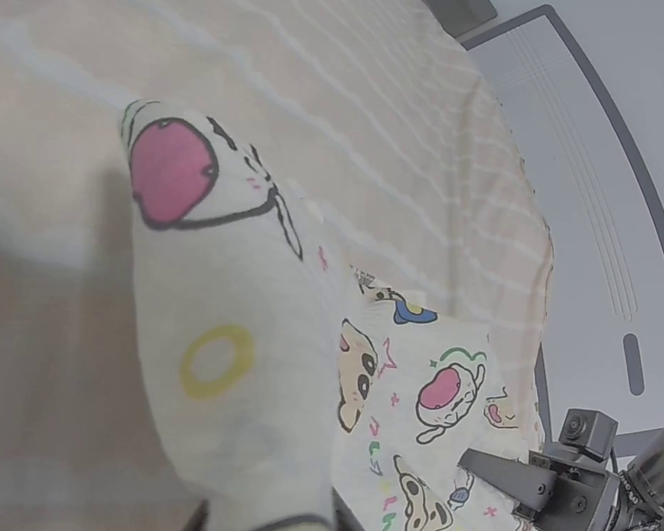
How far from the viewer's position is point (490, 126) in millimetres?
773

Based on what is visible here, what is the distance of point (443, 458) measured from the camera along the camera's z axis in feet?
0.645

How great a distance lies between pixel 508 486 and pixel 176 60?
0.317 m

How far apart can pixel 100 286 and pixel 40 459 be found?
0.201 feet

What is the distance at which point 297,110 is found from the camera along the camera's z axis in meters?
0.252

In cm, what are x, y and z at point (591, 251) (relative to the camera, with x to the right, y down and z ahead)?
(72.4, -4.4, 92.0)

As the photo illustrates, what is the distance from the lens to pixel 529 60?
114.9 cm

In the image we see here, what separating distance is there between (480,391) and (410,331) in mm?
67

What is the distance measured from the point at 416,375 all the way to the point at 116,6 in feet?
0.799

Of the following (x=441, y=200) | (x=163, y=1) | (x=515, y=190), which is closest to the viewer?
(x=163, y=1)

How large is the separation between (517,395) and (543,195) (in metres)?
0.666

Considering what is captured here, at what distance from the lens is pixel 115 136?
12.9 cm

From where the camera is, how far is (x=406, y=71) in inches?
23.44

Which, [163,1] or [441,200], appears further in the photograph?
[441,200]

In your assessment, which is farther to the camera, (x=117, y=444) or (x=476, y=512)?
(x=476, y=512)

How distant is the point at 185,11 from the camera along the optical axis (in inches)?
7.18

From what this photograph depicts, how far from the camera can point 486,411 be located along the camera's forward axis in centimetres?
22.6

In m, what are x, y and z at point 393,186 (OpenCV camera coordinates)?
(0.063, -0.079, 0.365)

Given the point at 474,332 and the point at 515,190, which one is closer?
the point at 474,332

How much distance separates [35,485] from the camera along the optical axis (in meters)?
0.076

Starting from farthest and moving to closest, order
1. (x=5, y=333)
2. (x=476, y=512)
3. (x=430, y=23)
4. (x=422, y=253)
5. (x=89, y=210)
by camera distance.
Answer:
1. (x=430, y=23)
2. (x=422, y=253)
3. (x=476, y=512)
4. (x=89, y=210)
5. (x=5, y=333)

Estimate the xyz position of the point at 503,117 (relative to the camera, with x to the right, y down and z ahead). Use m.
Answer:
(0.460, -0.388, 0.905)

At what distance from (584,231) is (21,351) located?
118.8 cm
